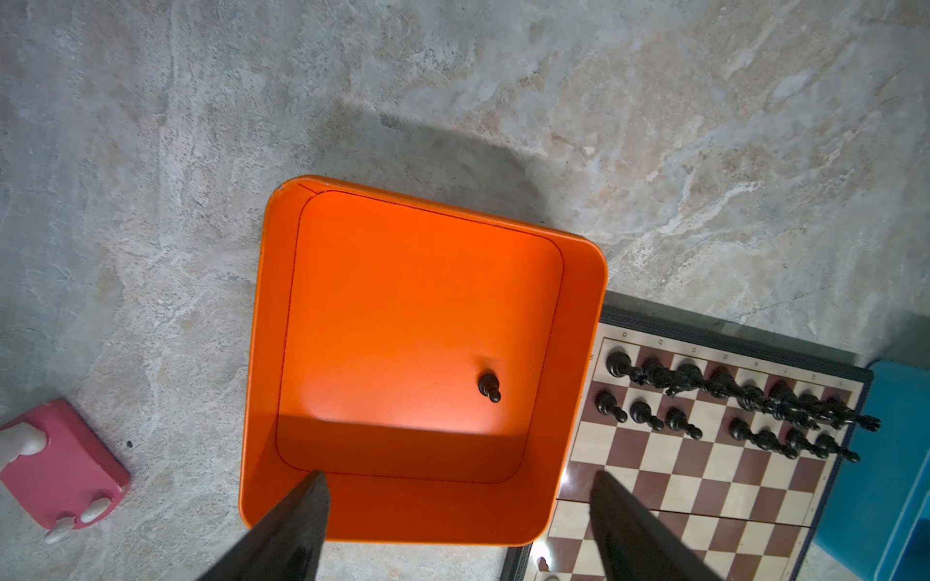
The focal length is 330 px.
After a top-bottom mirror of this image, would the part of the brown-and-cream checked chessboard at (x=737, y=499) sit in the left or right half?
Options: left | right
right

If this photo were printed on thin paper and viewed from the printed side, on which side would the glossy black pawn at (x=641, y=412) be: right or left?
Options: left | right
right

Of the gripper's right or left sides in the wrist camera view, which one lacks the glossy black pawn?
Options: left | right
left

When the brown-and-cream checked chessboard at (x=737, y=499) is dragged toward the photo's centre, which side of it leads, left or right?
Options: right | left
left

